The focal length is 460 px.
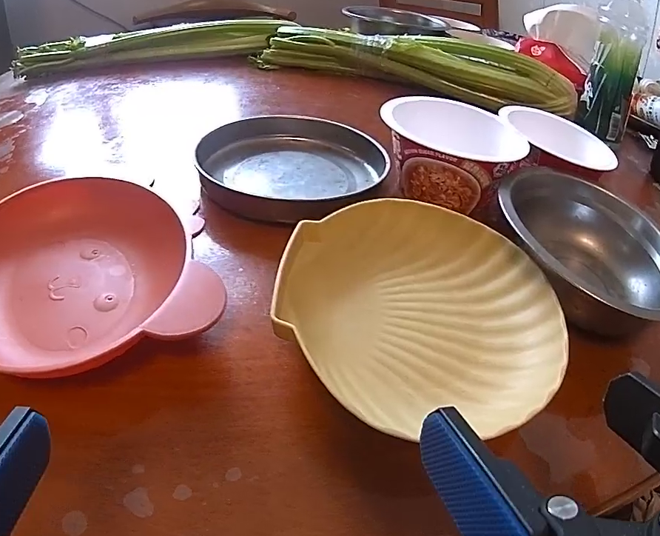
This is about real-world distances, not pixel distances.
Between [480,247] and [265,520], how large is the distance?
7.25 inches

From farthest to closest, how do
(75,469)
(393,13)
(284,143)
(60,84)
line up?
(393,13)
(60,84)
(284,143)
(75,469)

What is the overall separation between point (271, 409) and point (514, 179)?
0.675 feet

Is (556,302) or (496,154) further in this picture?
(496,154)

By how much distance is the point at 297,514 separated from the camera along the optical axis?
5.84 inches

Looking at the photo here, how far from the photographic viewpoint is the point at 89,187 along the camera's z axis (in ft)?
0.812

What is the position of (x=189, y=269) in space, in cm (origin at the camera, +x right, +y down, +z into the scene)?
(-6.3, 0.1, 19.9)

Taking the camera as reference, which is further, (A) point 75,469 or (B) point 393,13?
(B) point 393,13

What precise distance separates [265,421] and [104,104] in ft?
1.337

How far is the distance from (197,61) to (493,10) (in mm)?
1128

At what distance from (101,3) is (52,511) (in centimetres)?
146.2

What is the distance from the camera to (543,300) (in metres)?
0.215

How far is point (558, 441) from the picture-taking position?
0.183 meters

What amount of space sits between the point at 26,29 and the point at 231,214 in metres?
1.364

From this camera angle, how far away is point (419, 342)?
8.34 inches

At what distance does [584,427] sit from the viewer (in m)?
0.190

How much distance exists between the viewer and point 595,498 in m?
0.161

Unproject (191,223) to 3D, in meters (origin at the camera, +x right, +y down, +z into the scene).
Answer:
(-0.085, -0.028, 0.271)

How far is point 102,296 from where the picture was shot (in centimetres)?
21.1

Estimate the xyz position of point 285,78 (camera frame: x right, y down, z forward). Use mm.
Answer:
(-46, -228, 511)

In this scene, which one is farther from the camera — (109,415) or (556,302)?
(556,302)

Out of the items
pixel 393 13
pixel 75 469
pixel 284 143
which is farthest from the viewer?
pixel 393 13

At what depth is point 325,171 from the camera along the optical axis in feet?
1.100
